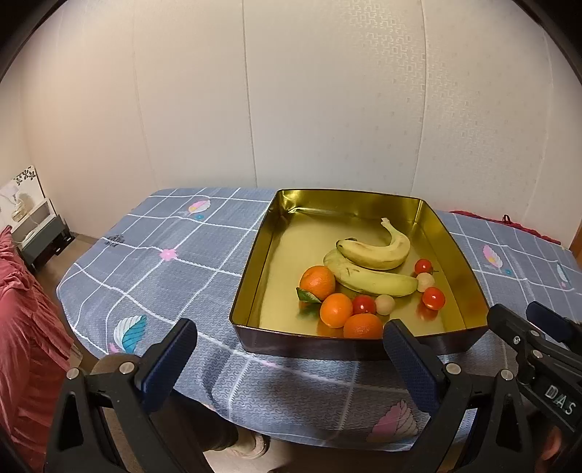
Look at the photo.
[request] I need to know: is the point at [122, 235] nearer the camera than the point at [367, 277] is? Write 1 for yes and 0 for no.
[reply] 0
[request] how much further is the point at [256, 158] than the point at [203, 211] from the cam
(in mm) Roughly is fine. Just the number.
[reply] 78
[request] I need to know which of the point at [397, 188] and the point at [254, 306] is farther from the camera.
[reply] point at [397, 188]
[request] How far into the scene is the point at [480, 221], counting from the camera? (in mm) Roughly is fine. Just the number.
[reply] 395
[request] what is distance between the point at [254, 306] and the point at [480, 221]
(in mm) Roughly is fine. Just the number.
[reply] 548
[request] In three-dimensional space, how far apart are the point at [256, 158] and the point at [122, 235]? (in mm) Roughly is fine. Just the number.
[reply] 380
